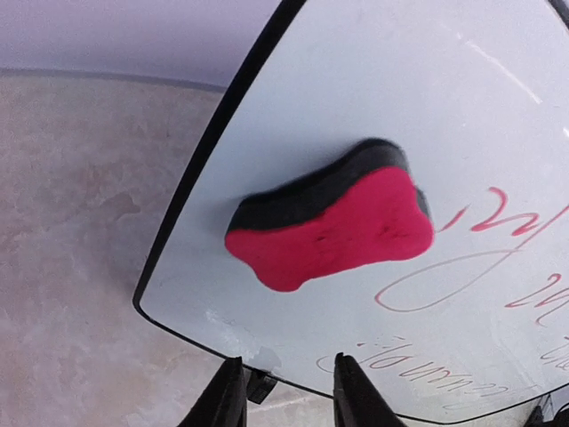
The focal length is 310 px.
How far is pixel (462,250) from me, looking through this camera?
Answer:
About 11.9 centimeters.
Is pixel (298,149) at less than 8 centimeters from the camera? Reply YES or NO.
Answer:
NO
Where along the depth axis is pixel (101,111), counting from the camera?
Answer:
It's about 32.3 centimeters away.
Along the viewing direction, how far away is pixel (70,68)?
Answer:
33.5 centimeters.
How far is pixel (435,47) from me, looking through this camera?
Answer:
It's about 7.2 centimeters away.
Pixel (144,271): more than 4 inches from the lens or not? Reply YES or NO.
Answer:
YES
